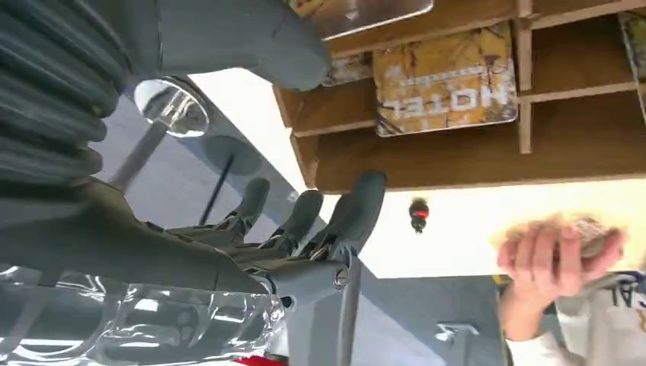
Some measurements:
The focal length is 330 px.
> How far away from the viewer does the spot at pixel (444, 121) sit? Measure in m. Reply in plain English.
Looking through the camera, the spot at pixel (444, 121) is about 0.14 m away.
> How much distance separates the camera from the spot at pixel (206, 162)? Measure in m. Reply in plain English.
The z-distance from the camera to the spot at pixel (206, 162) is 1.67 m.
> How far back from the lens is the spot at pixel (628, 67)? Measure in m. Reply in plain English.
In camera coordinates, the spot at pixel (628, 67) has a depth of 0.12 m.
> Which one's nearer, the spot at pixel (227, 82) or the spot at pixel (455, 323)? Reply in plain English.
Between the spot at pixel (227, 82) and the spot at pixel (455, 323), the one closer to the camera is the spot at pixel (227, 82).
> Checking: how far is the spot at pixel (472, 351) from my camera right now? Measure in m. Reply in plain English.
Judging by eye, the spot at pixel (472, 351) is 2.77 m from the camera.
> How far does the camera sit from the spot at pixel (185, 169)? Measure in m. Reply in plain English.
From where the picture was taken, the spot at pixel (185, 169) is about 1.71 m away.
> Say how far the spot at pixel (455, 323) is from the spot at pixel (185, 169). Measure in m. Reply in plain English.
The spot at pixel (185, 169) lies at a distance from the spot at pixel (455, 323) of about 2.39 m.
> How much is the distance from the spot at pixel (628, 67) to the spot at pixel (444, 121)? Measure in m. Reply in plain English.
Going straight from the spot at pixel (628, 67) to the spot at pixel (444, 121) covers 0.07 m.
